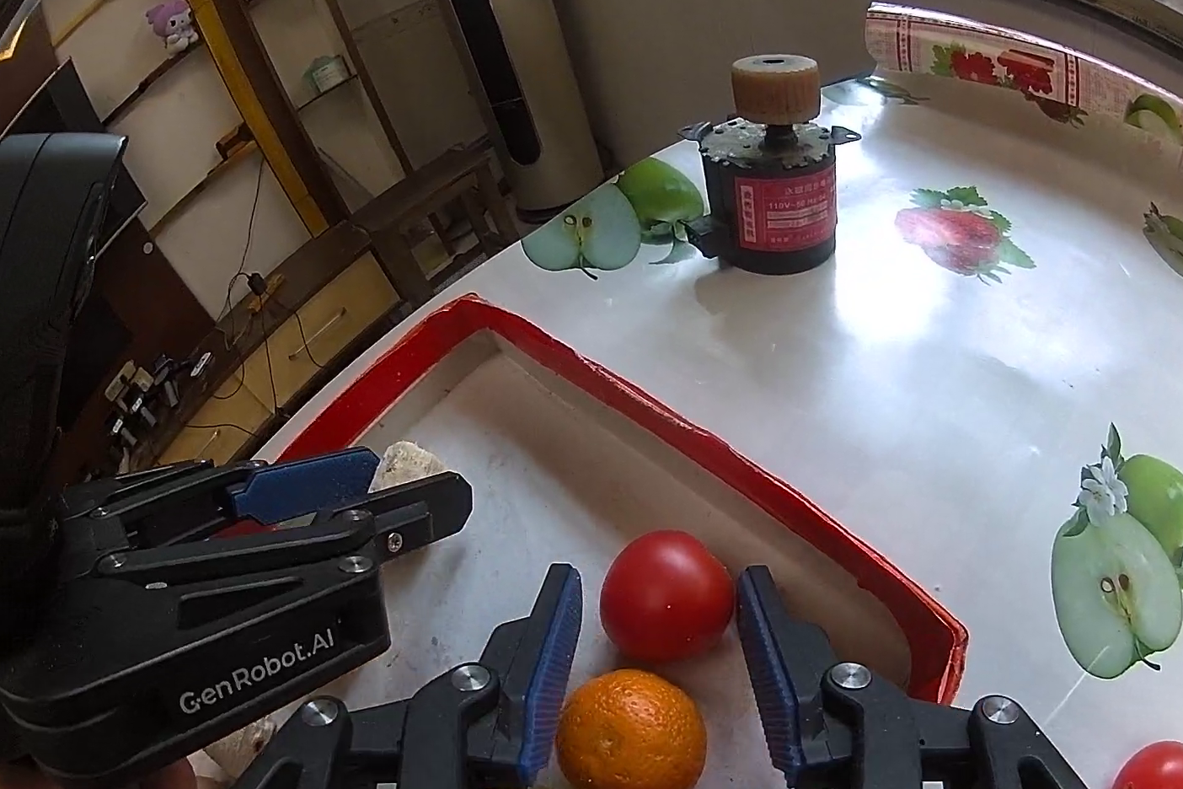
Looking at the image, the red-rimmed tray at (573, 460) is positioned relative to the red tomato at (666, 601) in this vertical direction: up.
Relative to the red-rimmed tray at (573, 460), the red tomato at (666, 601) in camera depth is closer.
